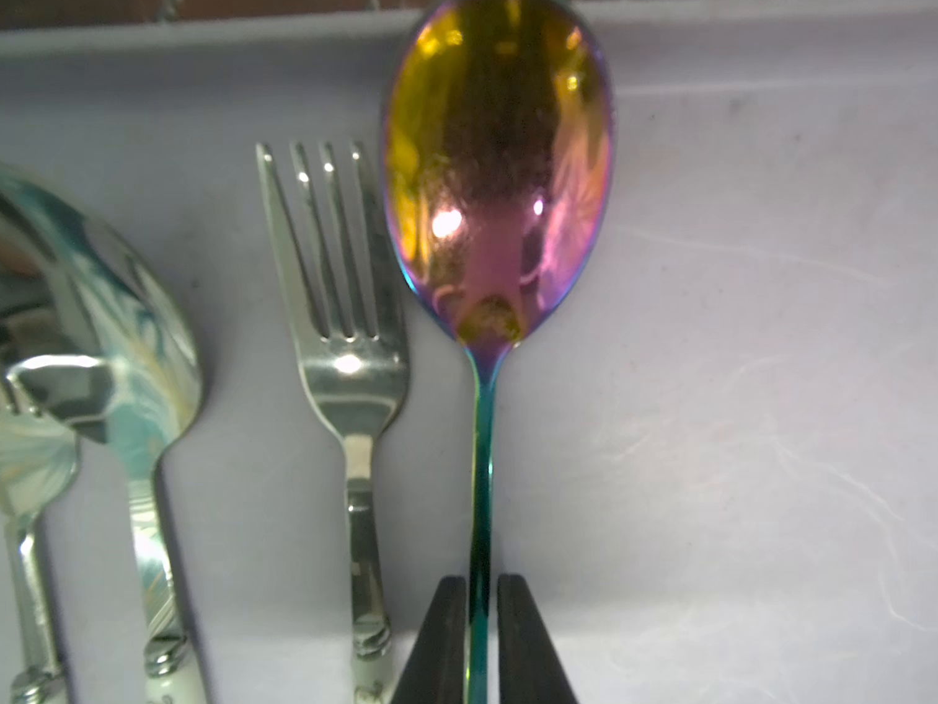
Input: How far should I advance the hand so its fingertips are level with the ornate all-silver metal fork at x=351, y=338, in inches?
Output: It's 0.7 in.
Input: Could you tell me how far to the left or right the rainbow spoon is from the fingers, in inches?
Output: Should be 0.1 in to the right.
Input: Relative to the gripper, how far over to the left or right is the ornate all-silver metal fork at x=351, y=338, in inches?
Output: About 1.1 in to the left.
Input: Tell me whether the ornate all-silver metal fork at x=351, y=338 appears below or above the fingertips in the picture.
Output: In the picture, the ornate all-silver metal fork at x=351, y=338 is above the fingertips.
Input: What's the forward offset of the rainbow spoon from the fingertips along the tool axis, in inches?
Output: 0.4 in.
